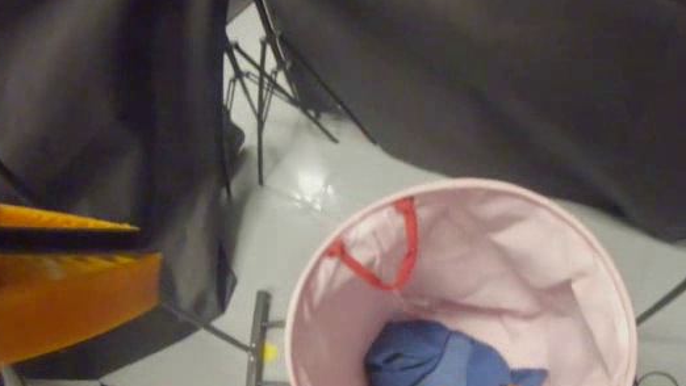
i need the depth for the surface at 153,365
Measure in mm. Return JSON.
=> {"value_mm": 1008}
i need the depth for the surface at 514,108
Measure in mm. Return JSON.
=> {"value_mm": 737}
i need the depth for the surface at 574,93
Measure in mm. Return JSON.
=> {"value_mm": 630}
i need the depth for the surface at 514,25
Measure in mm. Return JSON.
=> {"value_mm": 599}
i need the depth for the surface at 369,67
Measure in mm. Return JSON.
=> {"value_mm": 871}
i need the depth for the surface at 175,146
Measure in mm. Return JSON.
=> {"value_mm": 898}
